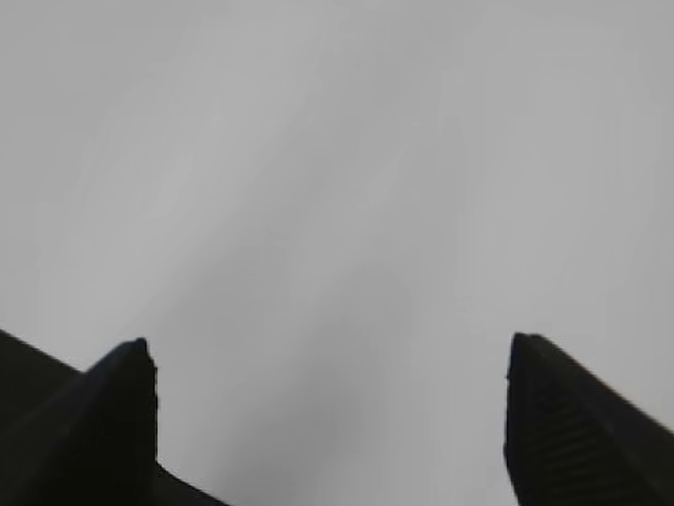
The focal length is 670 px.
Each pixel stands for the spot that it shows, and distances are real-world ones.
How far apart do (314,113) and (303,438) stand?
0.223 meters

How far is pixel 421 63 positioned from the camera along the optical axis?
0.502 m

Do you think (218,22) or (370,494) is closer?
(370,494)

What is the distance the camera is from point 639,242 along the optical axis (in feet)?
1.508

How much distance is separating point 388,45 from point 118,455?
1.476 feet

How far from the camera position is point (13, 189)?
0.427 m

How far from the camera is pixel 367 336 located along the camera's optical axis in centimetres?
41.2

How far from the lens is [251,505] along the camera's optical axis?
0.367 metres

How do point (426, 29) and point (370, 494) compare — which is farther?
point (426, 29)

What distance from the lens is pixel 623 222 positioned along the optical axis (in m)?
0.465

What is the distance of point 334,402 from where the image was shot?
1.293ft

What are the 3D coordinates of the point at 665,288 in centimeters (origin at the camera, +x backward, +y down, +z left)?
(-44.7, 2.3, -21.6)

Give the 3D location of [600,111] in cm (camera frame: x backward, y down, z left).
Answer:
(-50.1, -10.5, -19.6)

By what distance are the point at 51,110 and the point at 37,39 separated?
2.45 inches

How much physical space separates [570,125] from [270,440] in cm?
30.9

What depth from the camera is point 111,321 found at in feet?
1.311

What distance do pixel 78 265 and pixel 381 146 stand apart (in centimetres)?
21.4

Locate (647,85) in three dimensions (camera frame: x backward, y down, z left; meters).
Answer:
(-0.515, -0.128, -0.237)

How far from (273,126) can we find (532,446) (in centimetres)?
38.5

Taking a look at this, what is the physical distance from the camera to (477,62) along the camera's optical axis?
50.8 centimetres
